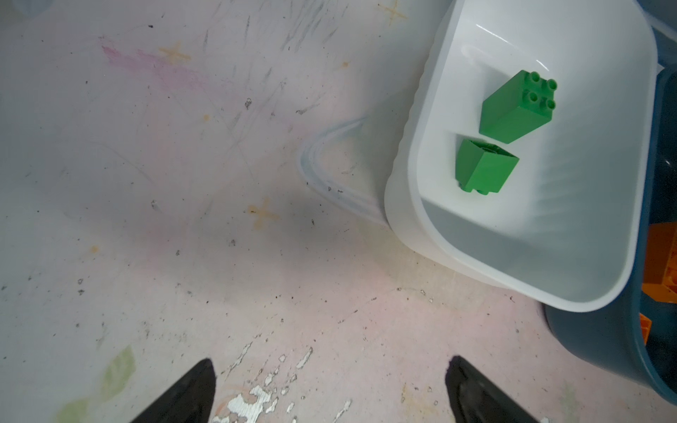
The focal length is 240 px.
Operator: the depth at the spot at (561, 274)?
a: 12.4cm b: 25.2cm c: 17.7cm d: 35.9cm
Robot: c
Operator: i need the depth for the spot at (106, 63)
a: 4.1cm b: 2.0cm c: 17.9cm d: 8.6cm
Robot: c
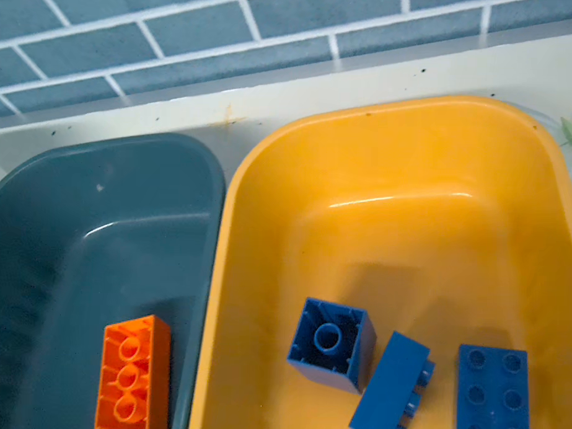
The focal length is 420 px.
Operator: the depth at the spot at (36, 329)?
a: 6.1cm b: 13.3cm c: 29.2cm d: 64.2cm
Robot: c
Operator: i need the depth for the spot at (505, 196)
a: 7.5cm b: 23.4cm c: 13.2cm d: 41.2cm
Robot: b
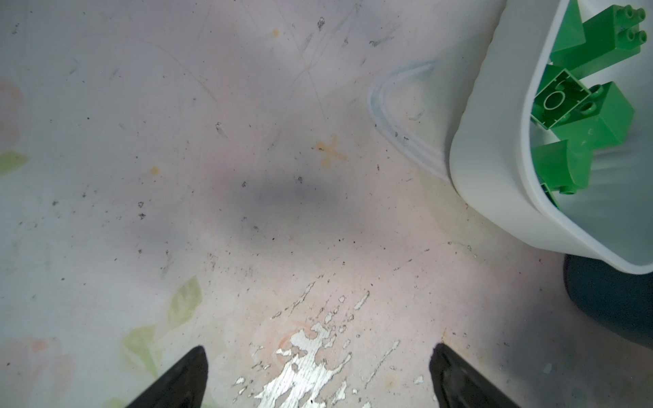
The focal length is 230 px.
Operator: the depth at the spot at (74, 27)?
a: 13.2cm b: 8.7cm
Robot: a
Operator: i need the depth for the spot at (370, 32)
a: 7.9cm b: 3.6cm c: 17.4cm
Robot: c
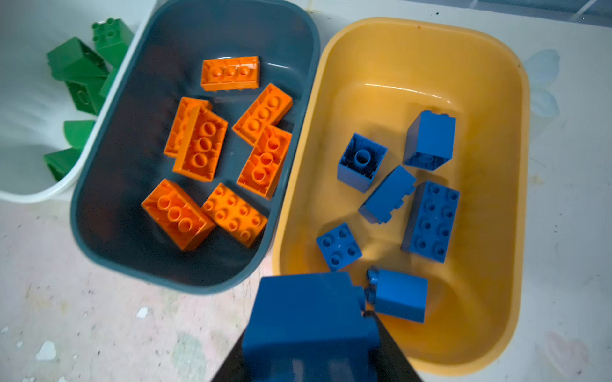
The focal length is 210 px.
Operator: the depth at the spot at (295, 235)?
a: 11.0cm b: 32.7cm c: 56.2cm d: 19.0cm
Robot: d
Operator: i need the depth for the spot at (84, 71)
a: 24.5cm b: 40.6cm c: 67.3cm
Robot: a
